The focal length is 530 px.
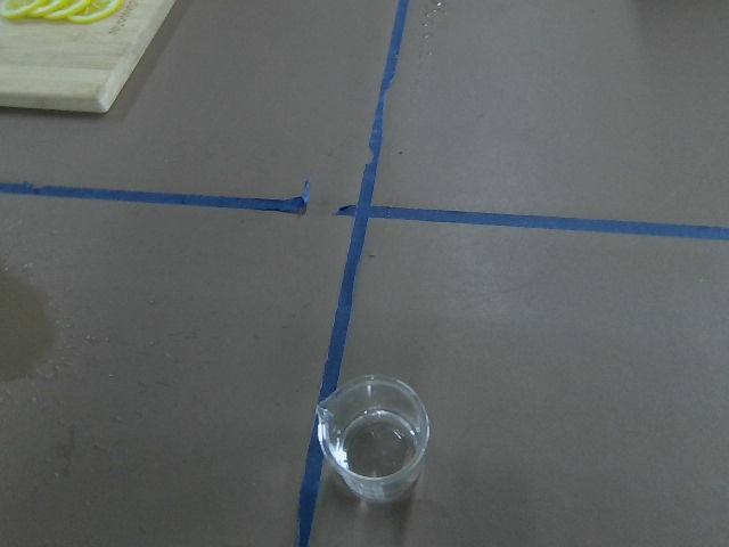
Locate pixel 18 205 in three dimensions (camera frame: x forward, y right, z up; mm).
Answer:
(408, -270, 51)

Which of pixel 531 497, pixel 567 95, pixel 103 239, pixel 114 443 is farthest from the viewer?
pixel 567 95

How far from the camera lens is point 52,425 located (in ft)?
1.033

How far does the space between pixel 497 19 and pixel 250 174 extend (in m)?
0.272

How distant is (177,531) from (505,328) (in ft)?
0.715

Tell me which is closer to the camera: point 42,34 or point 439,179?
point 439,179

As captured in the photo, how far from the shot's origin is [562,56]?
1.476ft

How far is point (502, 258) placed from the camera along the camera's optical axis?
1.153 feet

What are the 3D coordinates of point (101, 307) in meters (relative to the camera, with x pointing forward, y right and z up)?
(0.355, -0.178, -0.024)

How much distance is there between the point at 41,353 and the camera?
13.40 inches

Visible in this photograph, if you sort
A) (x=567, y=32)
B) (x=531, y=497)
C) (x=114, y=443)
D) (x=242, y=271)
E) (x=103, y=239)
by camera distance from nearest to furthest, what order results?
(x=531, y=497) < (x=114, y=443) < (x=242, y=271) < (x=103, y=239) < (x=567, y=32)

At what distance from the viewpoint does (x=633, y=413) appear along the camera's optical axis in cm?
29.4

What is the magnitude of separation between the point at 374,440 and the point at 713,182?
0.297 m

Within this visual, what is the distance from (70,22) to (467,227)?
433 mm

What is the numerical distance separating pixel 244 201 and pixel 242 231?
28 mm

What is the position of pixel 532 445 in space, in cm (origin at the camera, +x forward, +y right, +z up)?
(28.9, 9.1, -9.5)

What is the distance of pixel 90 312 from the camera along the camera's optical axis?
353 mm

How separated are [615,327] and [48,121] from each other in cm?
47.9

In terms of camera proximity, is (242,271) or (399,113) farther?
(399,113)

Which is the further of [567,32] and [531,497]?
[567,32]

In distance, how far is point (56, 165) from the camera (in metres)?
0.428

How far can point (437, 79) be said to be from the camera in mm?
447

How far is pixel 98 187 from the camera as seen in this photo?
41.2 cm
